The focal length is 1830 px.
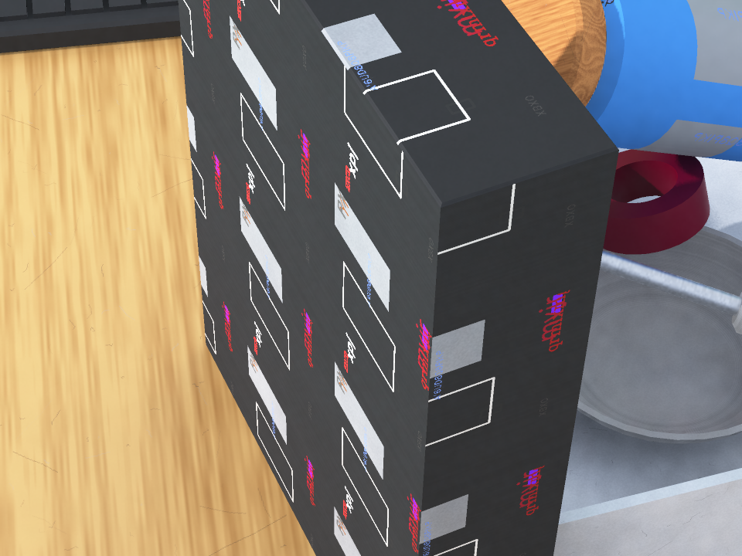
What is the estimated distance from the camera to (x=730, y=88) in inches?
29.23

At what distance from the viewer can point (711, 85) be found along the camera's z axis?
73.7cm

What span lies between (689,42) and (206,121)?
200mm

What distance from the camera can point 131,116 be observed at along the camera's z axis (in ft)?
2.920

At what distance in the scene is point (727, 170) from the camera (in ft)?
2.844

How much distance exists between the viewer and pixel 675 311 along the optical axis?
802 millimetres

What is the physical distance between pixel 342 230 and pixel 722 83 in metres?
0.250

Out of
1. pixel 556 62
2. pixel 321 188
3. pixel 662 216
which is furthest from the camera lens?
pixel 662 216

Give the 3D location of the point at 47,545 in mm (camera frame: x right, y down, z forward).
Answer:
(-128, 106, 723)

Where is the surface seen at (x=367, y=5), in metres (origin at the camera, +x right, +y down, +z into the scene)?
(-0.001, -0.077, 0.517)

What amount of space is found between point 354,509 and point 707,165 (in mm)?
312

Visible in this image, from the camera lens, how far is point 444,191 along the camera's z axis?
46.8 cm

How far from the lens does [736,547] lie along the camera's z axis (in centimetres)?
69.5

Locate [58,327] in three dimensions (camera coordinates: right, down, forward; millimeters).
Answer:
(-137, 22, 799)

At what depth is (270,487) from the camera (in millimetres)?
744

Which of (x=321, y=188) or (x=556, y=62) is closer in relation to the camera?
(x=321, y=188)

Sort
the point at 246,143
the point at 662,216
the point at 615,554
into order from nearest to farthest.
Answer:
the point at 246,143 → the point at 615,554 → the point at 662,216

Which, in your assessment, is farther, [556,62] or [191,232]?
[191,232]

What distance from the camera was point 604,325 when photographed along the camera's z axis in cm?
79.6

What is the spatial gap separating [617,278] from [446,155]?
1.120ft

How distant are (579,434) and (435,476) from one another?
21.7 cm

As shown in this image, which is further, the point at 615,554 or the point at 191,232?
the point at 191,232

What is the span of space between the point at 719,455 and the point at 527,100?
0.307m
